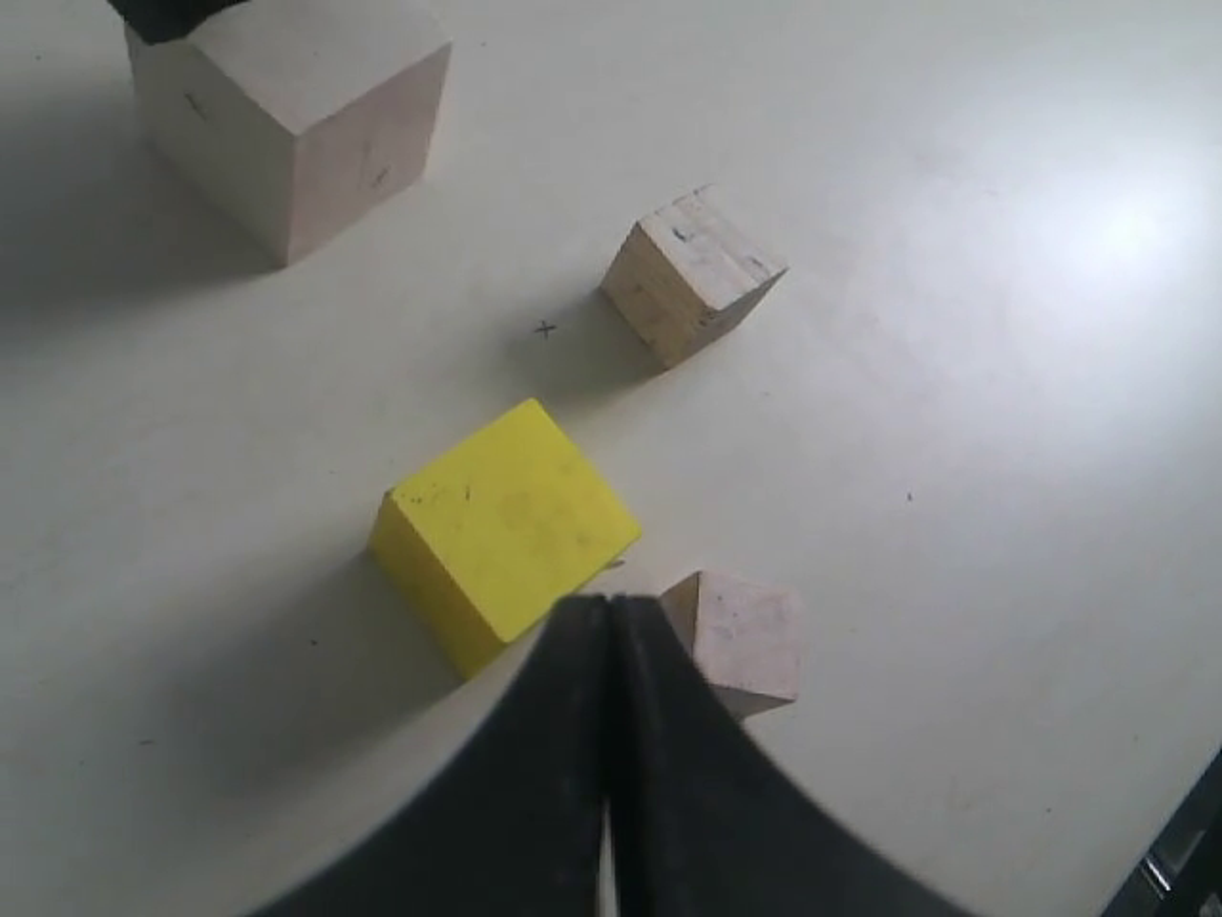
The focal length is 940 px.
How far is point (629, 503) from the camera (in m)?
0.38
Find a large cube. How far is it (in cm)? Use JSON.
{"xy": [294, 106], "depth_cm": 31.4}
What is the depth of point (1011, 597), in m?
0.42
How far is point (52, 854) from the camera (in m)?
0.27
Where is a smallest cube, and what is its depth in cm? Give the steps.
Pixel: (690, 276)
Opposite edges: (633, 327), (734, 228)
Size in pixels = √((734 - 633)² + (327 - 228)²) = 141 px
Real size ≈ 6.0 cm
Distance = focal length · real size / size in pixels = 940 · 6.0 / 141 = 40.0 cm
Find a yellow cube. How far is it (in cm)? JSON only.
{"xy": [510, 520], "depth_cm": 29.5}
